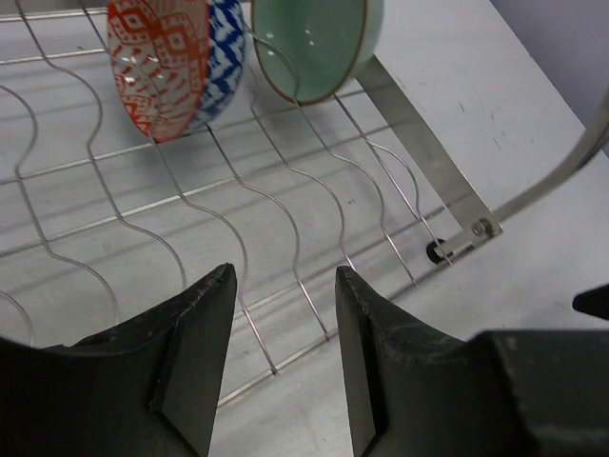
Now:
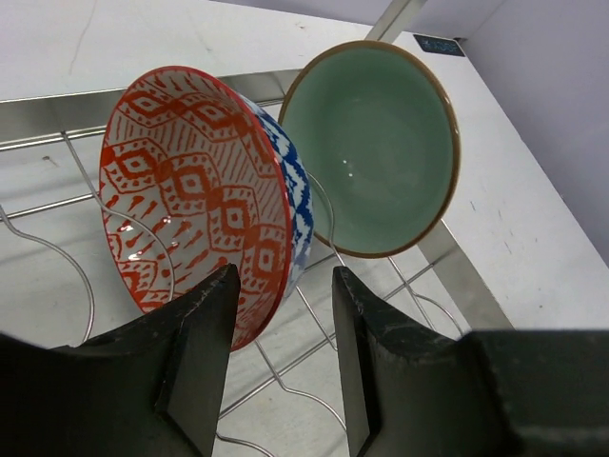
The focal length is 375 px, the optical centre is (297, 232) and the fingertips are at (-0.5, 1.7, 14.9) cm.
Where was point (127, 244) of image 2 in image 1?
[129, 84]
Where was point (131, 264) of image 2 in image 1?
[131, 97]
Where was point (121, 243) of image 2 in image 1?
[125, 82]
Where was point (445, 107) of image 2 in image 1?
out of view
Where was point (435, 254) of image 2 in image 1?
[394, 119]
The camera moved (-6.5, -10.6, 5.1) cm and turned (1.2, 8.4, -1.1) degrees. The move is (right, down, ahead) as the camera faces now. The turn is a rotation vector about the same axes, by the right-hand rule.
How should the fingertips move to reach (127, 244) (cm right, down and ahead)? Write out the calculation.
Match in image 1: (129, 84)
Lens distortion: small
Without the rotation = (129, 84) rotated by (-1.2, -8.4, 1.1) degrees = (63, 77)
Shift in y = 77 - 244 = -167 px
Pixels from centre = 77 - 232 = -155 px
Depth = (focal length * move down - pixels from centre * move ahead) / shift = (375 * (-10.6) - (-155) * 5.1) / (-167) = (-3975 - (-790.5)) / (-167) = -3184.5 / (-167) = 19.1 cm
Right of the camera = (x - centre x) * depth / focal length = (127 - 297) * 19.1 / 375 = -8.7 cm
Down from the camera = (y - centre y) * depth / focal length = (244 - 232) * 19.1 / 375 = 0.6 cm
Offset = (right, down, depth) - fingertips = (-8.7, 0.6, 19.1) - (-0.5, 1.7, 14.9) = (-8.2, -1.1, 4.2) cm
Is that point where the fingertips would close? no
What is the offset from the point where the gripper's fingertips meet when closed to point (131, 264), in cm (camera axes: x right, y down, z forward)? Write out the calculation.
Match in image 1: (131, 97)
Lens distortion: small
Without the rotation = (131, 97) rotated by (-1.2, -8.4, 1.1) degrees = (65, 91)
Shift in y = 91 - 264 = -173 px
Pixels from centre = 91 - 232 = -141 px
Depth = (focal length * move down - pixels from centre * move ahead) / shift = (375 * (-10.6) - (-141) * 5.1) / (-173) = (-3975 - (-719.1)) / (-173) = -3255.9 / (-173) = 18.8 cm
Right of the camera = (x - centre x) * depth / focal length = (131 - 297) * 18.8 / 375 = -8.3 cm
Down from the camera = (y - centre y) * depth / focal length = (264 - 232) * 18.8 / 375 = 1.6 cm
Offset = (right, down, depth) - fingertips = (-8.3, 1.6, 18.8) - (-0.5, 1.7, 14.9) = (-7.8, -0.1, 3.9) cm
Is that point where the fingertips would close? no
